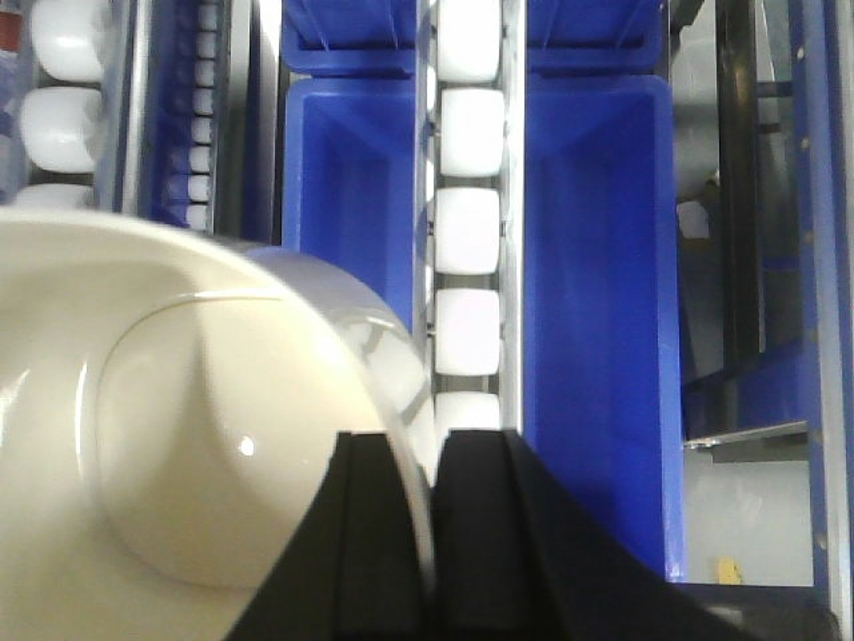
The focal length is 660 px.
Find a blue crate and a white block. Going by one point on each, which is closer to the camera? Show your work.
Blue crate: pixel (603, 417), depth ≈ 66.6 cm
White block: pixel (467, 230), depth ≈ 23.5 cm
Comparison: 23.5 < 66.6
Closer to the camera: white block
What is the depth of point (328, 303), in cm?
10.7
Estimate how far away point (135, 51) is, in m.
0.261
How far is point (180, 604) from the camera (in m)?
0.166
